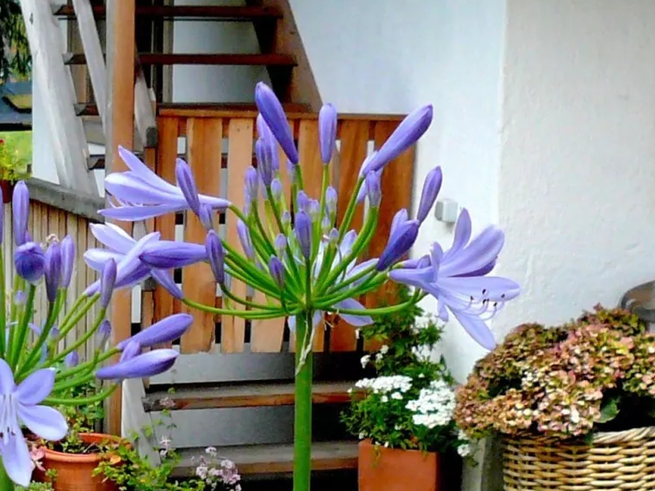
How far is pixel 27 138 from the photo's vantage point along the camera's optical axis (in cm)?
2361

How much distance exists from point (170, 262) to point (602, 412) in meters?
3.55

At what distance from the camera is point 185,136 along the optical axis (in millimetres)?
5721

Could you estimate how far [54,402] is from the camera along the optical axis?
1.79 meters

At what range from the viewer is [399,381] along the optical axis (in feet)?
18.7

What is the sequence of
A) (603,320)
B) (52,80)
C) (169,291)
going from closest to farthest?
(169,291), (603,320), (52,80)

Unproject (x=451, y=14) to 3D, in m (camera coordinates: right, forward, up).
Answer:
(0.49, 5.84, 0.92)

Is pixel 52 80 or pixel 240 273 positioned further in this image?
pixel 52 80

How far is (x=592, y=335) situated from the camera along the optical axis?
5236mm

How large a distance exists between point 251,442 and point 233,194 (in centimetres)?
144

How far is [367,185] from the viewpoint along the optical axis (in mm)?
1965

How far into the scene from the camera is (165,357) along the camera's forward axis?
1786mm

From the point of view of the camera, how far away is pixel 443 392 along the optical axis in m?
5.64

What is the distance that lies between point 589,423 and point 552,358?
31cm

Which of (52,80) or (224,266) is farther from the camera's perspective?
(52,80)

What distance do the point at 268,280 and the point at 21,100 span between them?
16.0m

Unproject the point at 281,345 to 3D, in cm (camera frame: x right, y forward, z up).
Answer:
(-18, 592, -40)

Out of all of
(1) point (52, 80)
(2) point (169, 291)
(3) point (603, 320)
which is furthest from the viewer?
(1) point (52, 80)

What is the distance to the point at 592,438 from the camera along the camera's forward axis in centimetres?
508

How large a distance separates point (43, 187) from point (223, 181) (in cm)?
111

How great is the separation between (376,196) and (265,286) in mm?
191

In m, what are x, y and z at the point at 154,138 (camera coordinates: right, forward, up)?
(-0.65, 5.61, 0.41)

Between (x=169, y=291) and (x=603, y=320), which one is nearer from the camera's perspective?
(x=169, y=291)
